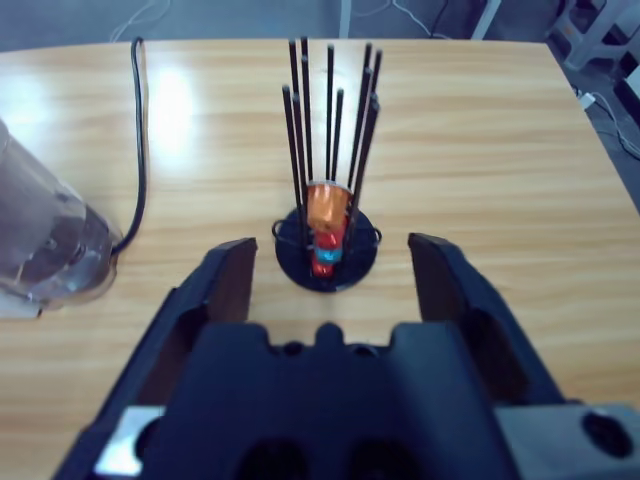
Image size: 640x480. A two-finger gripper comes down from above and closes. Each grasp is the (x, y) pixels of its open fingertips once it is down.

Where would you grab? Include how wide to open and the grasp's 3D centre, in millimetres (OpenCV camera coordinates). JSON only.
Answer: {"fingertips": [[287, 209], [378, 205]], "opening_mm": 68, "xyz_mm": [4, -34, 218]}

